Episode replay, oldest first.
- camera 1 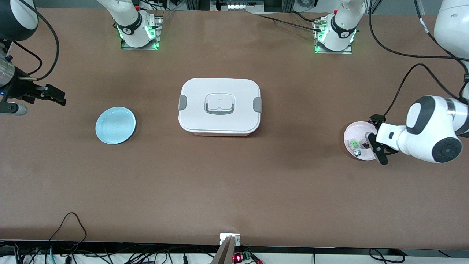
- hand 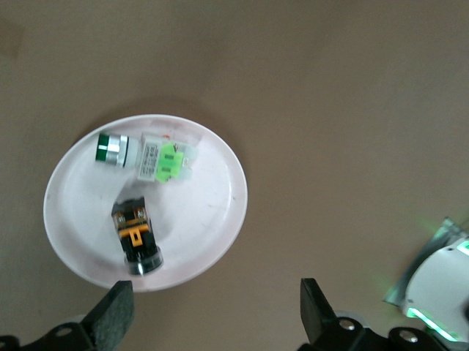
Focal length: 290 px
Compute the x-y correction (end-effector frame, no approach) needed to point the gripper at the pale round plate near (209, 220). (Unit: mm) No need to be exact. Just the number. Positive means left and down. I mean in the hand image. 21, -2
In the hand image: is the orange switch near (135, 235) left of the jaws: Yes
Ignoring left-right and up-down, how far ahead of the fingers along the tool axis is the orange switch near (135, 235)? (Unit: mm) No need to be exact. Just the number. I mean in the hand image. 88
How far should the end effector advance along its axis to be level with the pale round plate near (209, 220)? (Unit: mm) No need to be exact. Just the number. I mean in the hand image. 154
